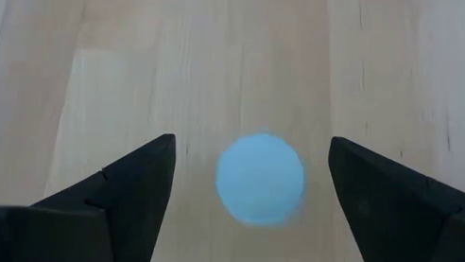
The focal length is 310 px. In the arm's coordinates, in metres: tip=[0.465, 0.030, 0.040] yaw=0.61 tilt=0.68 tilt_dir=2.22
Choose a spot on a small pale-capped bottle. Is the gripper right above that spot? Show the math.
Small pale-capped bottle: at (259, 180)
Going straight down, the gripper lands at: (254, 150)
Error right in the image ≈ 0.001 m
Error up in the image ≈ -0.011 m
Image right, in the arm's axes = (cos(yaw), sin(yaw)) = (cos(0.61), sin(0.61)) = (0.820, 0.573)
Image up, in the arm's axes = (-sin(yaw), cos(yaw)) = (-0.573, 0.820)
Move = error right * image right + error up * image up = 0.001 * (0.820, 0.573) + (-0.011) * (-0.573, 0.820) = (0.007, -0.008) m
New position = tip + move = (0.465, 0.030) + (0.007, -0.008) = (0.472, 0.022) m
Distance to move = sqrt(0.007^2 + (-0.008)^2) = 0.011 m
Lined up (within 0.02 m)? 0.011 < 0.02, so yes
